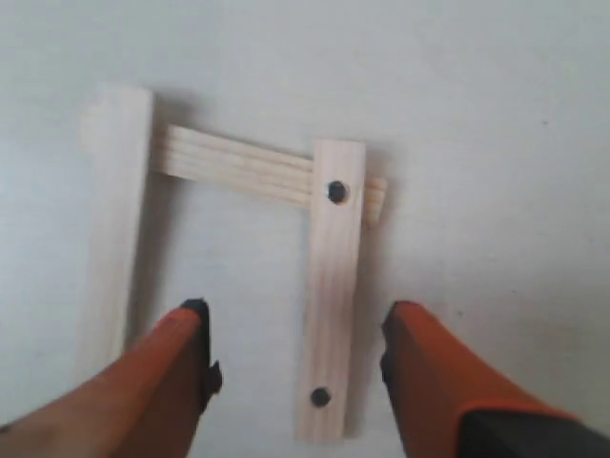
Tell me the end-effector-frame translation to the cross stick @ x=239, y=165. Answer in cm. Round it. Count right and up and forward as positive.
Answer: -2, 3, 6
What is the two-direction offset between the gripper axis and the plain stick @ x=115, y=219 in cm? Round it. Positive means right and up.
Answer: -7, 1
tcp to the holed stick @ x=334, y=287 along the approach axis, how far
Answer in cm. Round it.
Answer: 5
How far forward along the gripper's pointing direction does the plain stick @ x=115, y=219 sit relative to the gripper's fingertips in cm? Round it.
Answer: 5
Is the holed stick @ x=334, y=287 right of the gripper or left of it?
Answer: right
